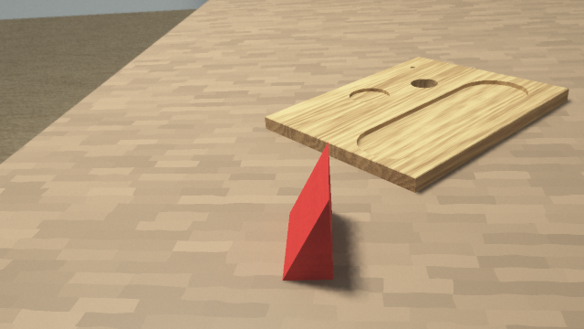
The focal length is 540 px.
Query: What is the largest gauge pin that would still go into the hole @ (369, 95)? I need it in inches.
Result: 1.3 inches
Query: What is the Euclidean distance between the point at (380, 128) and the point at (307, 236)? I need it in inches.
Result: 6.5 inches
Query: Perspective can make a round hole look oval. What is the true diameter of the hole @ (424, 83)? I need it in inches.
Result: 0.9 inches
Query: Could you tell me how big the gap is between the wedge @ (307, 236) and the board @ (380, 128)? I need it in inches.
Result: 1.9 inches
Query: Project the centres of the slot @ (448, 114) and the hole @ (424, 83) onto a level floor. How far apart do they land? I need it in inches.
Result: 2.7 inches
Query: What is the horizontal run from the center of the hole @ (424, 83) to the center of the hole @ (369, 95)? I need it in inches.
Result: 2.1 inches
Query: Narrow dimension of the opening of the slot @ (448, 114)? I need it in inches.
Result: 2.1 inches
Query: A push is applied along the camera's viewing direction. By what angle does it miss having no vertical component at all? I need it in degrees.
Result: 28 deg
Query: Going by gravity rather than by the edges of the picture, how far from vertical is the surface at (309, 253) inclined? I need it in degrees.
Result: 0 deg
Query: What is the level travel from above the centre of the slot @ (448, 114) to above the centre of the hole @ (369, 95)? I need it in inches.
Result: 2.8 inches
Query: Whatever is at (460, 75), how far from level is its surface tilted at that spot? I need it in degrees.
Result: 0 deg
